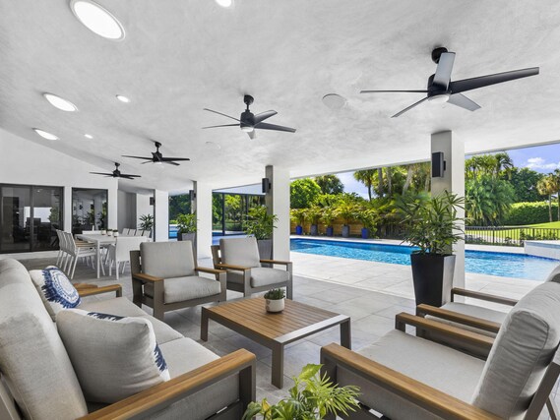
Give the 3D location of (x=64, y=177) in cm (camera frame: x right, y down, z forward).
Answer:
(-676, -102, 985)

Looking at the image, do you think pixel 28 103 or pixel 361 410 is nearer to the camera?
pixel 361 410

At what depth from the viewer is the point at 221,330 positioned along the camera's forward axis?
314cm

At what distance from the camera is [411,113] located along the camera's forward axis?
12.8 ft

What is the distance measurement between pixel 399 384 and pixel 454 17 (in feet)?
8.62

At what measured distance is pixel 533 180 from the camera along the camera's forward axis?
53.7 feet

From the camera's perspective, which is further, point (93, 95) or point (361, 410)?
point (93, 95)

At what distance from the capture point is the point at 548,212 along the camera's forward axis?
14.7m

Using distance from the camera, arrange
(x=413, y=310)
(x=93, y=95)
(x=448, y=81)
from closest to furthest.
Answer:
(x=448, y=81) → (x=413, y=310) → (x=93, y=95)

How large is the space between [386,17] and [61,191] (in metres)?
10.8

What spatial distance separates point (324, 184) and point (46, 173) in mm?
15268

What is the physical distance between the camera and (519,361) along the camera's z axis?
969 millimetres

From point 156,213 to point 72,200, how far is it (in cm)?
306

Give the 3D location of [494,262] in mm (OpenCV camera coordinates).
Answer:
(6212, 1509, 8562)

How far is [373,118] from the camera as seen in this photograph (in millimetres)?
4222

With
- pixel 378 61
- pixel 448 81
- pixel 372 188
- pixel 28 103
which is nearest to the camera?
pixel 448 81

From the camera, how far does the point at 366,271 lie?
6216mm

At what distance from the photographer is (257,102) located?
4214 millimetres

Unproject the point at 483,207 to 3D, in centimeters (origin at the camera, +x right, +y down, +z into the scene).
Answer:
(1109, -16, 1611)

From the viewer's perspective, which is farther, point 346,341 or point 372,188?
point 372,188

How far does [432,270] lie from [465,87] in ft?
7.02

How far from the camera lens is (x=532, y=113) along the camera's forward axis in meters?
3.61

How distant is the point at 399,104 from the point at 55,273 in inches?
152
